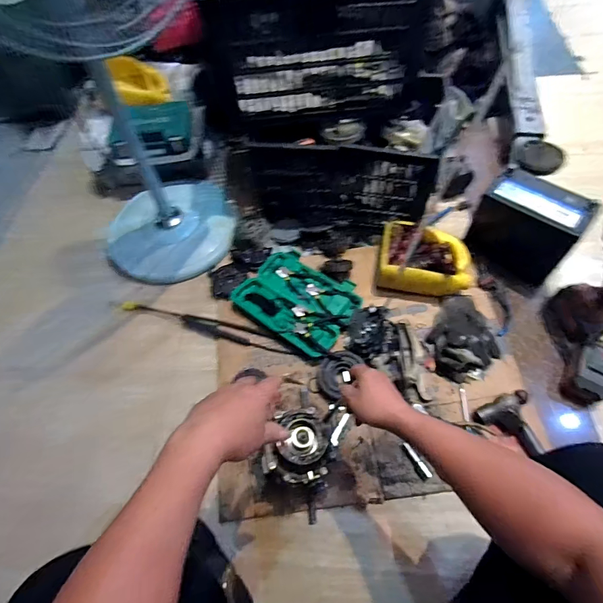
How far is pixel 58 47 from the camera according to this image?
59.7 cm

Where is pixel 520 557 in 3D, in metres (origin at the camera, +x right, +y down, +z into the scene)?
(0.210, 0.246, 0.364)

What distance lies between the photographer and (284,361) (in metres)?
0.927

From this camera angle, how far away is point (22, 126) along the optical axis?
1612mm

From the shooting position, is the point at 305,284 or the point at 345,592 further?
the point at 305,284

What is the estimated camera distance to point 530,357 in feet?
2.956

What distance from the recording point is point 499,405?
0.811 meters

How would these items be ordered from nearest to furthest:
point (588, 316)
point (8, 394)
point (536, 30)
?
point (588, 316), point (8, 394), point (536, 30)

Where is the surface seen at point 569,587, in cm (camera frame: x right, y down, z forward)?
(23.0, 24.5, 32.4)

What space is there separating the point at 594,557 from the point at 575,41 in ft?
8.783

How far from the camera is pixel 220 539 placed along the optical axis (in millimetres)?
725

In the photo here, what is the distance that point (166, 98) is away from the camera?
4.191 ft

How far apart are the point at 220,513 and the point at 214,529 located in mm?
31

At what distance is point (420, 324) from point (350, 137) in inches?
20.63

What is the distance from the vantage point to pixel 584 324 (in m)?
0.863

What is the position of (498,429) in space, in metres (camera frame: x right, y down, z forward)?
(0.418, 0.273, 0.807)

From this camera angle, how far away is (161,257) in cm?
108.2

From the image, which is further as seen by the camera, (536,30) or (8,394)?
(536,30)

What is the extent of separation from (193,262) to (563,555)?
99.9 centimetres

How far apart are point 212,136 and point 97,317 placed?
28.94 inches

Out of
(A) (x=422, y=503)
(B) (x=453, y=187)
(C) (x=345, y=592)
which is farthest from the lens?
(B) (x=453, y=187)

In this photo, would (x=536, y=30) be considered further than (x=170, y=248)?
Yes

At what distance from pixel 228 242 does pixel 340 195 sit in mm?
355
